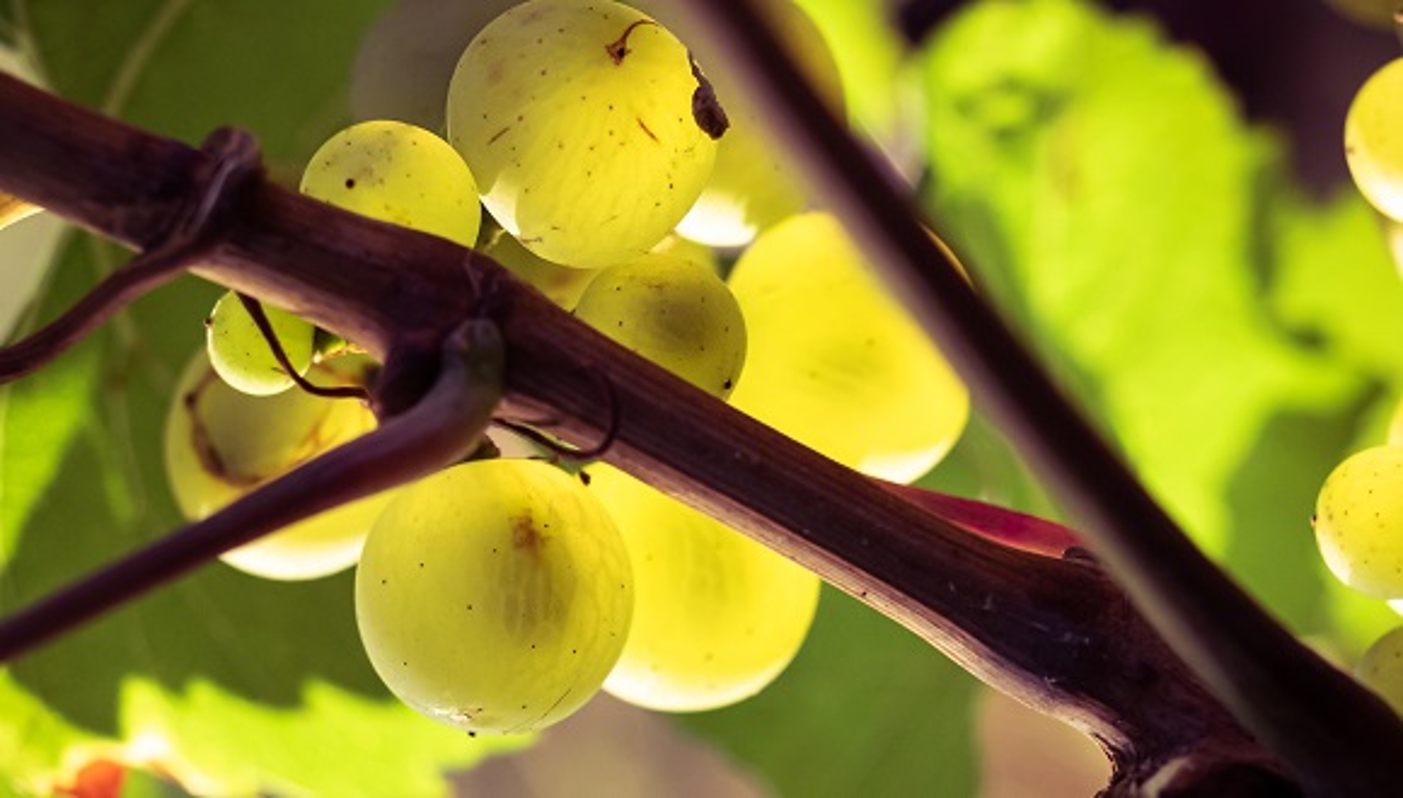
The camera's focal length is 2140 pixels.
What's the distance from my viewpoint to the grape stem at pixel [289, 363]? 11.7 centimetres
Roughly how far is the yellow-green grape at pixel [494, 596] from the grape stem at pixel [289, 363] in the actual scene? 1.8 centimetres
I want to know how far the yellow-green grape at pixel [494, 596] is from the camera. 12.1 centimetres
Is the distance from the camera to the spot at pixel [291, 426] greater than the distance to the spot at pixel [88, 204]? Reply YES or NO. YES
How far does the spot at pixel [434, 15] lie from the point of view of this shot? 15.0 centimetres
